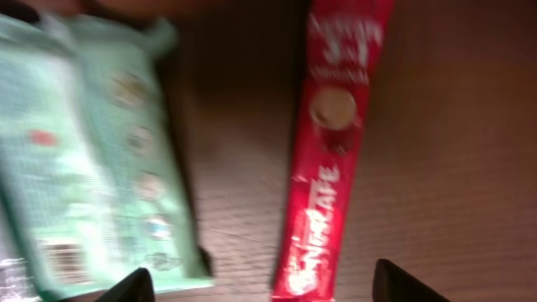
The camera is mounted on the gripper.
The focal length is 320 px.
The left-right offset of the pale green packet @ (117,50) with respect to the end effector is 4.9 cm to the left.
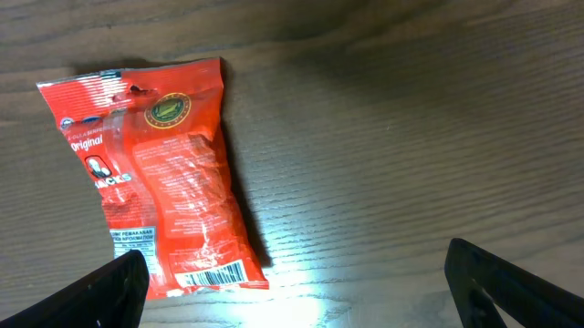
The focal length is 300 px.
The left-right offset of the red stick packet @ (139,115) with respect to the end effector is 9.3 cm to the left.
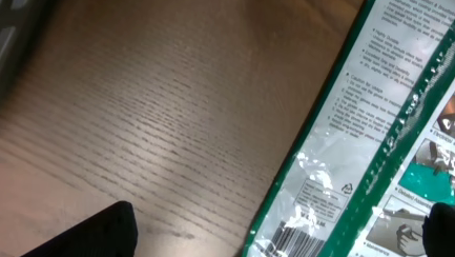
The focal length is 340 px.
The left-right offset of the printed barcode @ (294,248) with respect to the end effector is 1.3 cm to the right.
